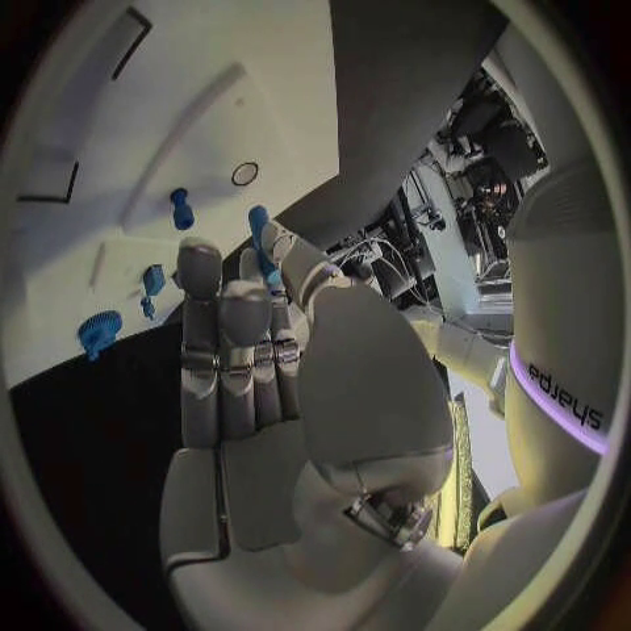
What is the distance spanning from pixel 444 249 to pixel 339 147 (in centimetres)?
288.5

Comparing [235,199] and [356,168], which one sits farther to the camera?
[356,168]

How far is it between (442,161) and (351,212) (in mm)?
2212

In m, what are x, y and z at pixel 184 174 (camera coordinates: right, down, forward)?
(-0.080, -0.071, 0.082)

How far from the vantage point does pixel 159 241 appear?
114 mm

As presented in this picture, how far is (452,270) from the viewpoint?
2194 mm

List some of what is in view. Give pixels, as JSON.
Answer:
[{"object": "small blue peg", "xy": [259, 225]}]

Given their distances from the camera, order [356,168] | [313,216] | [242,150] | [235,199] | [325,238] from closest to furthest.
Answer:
[242,150] < [235,199] < [356,168] < [313,216] < [325,238]

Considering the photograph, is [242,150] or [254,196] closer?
[242,150]

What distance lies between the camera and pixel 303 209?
0.25m

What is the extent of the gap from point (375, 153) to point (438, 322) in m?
0.39

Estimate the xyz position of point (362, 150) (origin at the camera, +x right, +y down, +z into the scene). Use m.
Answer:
(0.062, -0.162, 0.178)

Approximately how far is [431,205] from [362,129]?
1.32 metres

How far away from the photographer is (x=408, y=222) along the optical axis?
54.6 centimetres

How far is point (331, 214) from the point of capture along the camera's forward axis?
0.34m

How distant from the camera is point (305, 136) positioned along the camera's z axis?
4.74 inches

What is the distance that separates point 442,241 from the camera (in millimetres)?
2143

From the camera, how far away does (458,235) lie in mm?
2055
